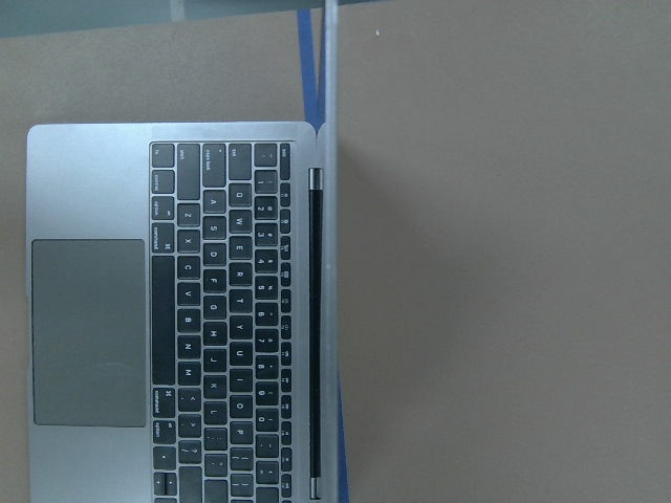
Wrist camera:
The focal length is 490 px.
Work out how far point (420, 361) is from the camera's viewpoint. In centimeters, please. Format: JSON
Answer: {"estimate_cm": 35.4}
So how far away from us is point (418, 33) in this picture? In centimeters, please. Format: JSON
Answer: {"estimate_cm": 34.9}
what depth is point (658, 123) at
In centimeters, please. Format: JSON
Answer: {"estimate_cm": 34.3}
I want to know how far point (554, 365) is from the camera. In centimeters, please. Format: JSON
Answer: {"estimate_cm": 35.0}
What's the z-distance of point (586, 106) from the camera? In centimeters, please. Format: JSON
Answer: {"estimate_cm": 34.5}
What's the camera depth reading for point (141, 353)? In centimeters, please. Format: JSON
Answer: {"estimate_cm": 35.2}
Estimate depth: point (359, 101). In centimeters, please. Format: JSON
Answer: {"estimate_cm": 35.1}
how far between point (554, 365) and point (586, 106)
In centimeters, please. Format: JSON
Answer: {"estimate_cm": 18.6}
